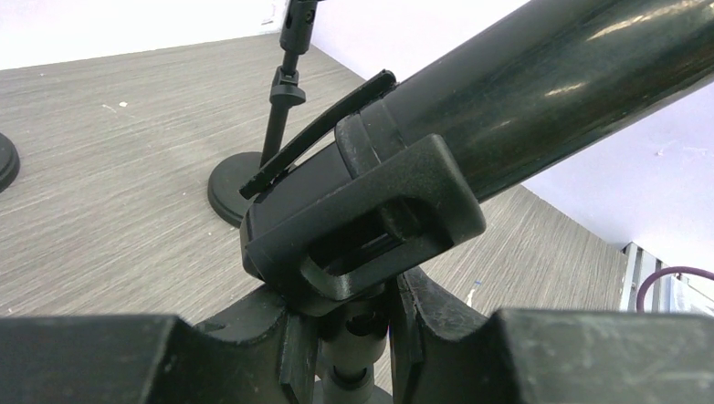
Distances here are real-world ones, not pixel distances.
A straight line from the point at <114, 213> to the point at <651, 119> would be 25.7 in long.
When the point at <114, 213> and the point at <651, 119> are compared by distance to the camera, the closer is the point at <114, 213>.
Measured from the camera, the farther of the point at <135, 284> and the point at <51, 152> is the point at <51, 152>.
